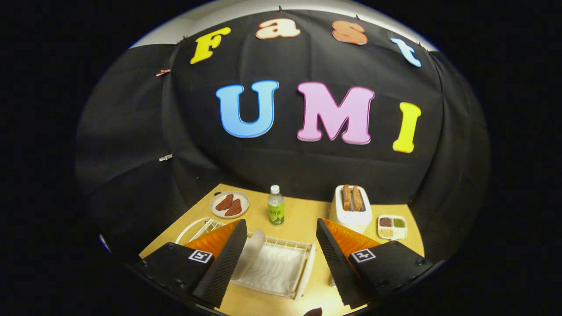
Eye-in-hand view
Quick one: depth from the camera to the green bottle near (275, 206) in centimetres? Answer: 46.8 cm.
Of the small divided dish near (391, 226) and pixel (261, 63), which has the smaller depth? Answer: The small divided dish near (391, 226).
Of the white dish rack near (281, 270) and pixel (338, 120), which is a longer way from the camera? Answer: Pixel (338, 120).
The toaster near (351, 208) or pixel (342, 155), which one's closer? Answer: The toaster near (351, 208).
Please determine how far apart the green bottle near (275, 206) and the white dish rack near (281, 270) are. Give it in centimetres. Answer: 25.2 cm.
